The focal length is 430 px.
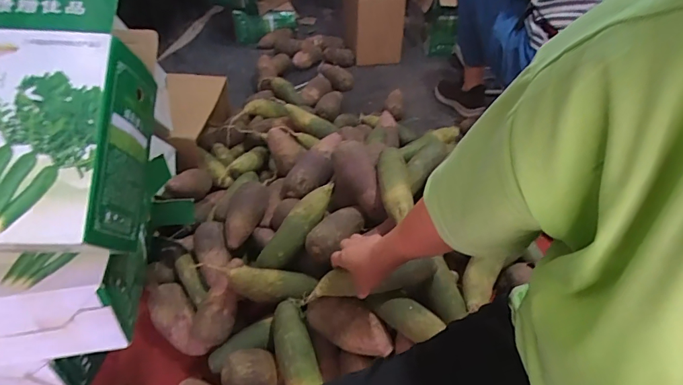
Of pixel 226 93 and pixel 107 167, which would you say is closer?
pixel 107 167

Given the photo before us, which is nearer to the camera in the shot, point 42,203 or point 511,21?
point 42,203

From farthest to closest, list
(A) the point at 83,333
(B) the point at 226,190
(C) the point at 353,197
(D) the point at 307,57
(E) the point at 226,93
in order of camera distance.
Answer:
1. (D) the point at 307,57
2. (E) the point at 226,93
3. (B) the point at 226,190
4. (C) the point at 353,197
5. (A) the point at 83,333

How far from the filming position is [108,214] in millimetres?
524

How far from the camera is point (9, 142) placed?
1.626 feet

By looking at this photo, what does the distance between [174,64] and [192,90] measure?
586 millimetres

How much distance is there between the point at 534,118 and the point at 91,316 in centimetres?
61.3

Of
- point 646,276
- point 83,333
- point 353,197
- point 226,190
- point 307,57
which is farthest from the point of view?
point 307,57

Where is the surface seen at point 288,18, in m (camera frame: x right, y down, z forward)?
(-0.246, -0.799, 1.976)

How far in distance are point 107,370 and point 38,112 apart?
47.0cm

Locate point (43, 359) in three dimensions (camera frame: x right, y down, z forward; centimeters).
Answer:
(-43.8, 24.5, 63.2)

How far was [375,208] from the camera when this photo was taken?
0.84m

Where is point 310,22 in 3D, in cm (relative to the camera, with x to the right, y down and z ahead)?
(-15.2, -84.2, 213.2)

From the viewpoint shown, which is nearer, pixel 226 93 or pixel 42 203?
pixel 42 203

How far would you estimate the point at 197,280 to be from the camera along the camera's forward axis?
81.6cm

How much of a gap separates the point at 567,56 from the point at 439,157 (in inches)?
26.69

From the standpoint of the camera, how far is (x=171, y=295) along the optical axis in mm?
801

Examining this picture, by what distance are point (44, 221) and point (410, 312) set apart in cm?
50.8

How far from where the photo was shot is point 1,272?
1.937 ft

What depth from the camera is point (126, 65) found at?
555 millimetres

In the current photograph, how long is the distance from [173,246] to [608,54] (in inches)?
33.36

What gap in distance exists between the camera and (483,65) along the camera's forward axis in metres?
1.40

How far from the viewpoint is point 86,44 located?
1.726 feet
